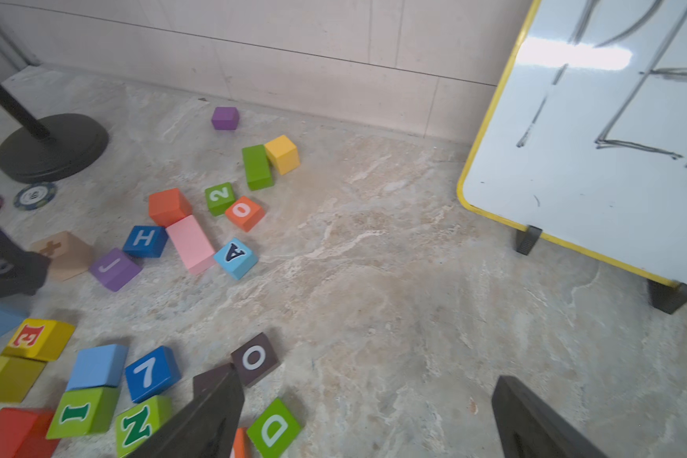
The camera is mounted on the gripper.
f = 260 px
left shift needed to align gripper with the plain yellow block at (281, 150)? yes
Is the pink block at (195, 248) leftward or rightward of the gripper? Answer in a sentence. To center on the pink block at (195, 248), the arm must translate left.
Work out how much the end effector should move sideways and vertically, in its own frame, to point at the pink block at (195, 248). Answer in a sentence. The in-plane displacement from the gripper axis to the pink block at (195, 248) amounts to 18 cm left and 5 cm down.
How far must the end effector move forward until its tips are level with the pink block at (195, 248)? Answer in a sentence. Projected onto the approach axis, the distance from the fingertips to the pink block at (195, 248) comes to 18 cm.
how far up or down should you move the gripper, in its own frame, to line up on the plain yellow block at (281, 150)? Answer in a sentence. The up/down offset of the plain yellow block at (281, 150) from the tool axis, in the gripper's frame, is 3 cm up.
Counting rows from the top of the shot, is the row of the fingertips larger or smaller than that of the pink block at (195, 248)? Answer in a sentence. The row number is larger for the fingertips.
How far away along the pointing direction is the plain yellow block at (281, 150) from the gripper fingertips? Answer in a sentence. Along the gripper's pointing direction, the plain yellow block at (281, 150) lies ahead of the fingertips by 28 cm.
